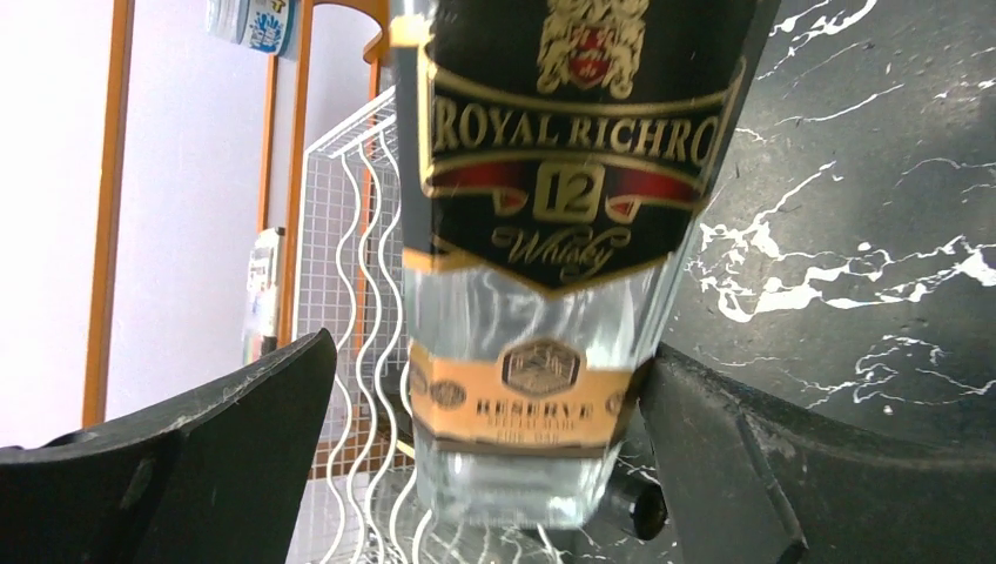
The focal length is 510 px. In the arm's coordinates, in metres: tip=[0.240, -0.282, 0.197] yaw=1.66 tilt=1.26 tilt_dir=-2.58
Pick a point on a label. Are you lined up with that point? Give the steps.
Label: pixel (570, 165)
Spot straight below the gripper: (777, 350)
Error right in the image: about 0.063 m, ignoring height (the point only appears left of the landing spot because of the viewpoint)
Error up in the image: about 0.030 m
Image right, in the arm's axes = (cos(yaw), sin(yaw)) = (cos(1.66), sin(1.66)) = (-0.089, 0.996)
Image up, in the arm's axes = (-sin(yaw), cos(yaw)) = (-0.996, -0.089)
Move = error right * image right + error up * image up = 0.063 * (-0.089, 0.996) + 0.030 * (-0.996, -0.089) = (-0.035, 0.060) m
Goal = tip + move = (0.240, -0.282) + (-0.035, 0.060) = (0.205, -0.222) m
Length of the move = sqrt((-0.035)^2 + 0.060^2) = 0.069 m
Lined up (within 0.02 m)? 0.069 >= 0.02, so no
